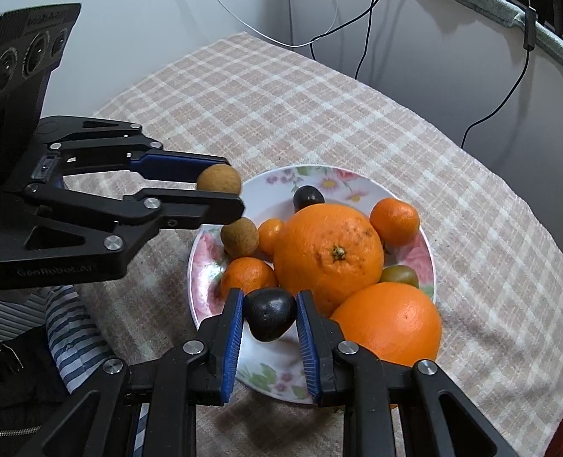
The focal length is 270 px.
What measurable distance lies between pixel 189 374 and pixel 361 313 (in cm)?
8.6

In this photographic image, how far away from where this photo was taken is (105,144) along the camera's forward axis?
120 mm

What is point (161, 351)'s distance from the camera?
0.596 ft

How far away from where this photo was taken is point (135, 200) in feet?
0.353

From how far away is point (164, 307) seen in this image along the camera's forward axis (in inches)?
7.83

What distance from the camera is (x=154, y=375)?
0.067 metres

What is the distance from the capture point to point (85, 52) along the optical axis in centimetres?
26.8

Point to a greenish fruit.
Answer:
[399,276]

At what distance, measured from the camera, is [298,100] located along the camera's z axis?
30.9cm

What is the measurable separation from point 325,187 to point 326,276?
0.095 metres

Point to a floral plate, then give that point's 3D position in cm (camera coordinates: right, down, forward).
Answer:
[356, 182], at (6.2, -3.8, 21.3)

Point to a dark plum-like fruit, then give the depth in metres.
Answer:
(269, 313), 0.108 metres

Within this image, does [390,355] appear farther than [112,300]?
No

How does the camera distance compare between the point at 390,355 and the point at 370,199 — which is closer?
the point at 390,355

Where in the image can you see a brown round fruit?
(237, 238)

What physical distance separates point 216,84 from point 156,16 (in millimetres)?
199

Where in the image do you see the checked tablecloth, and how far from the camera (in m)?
[265, 96], 0.316 m

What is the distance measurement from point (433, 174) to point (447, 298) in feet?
0.443

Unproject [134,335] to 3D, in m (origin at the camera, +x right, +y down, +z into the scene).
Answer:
(-0.124, 0.091, 0.187)

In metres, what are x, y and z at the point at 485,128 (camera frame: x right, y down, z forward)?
(0.355, -0.172, 0.334)

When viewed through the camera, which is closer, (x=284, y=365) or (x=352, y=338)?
(x=352, y=338)

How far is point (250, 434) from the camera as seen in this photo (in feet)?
0.495
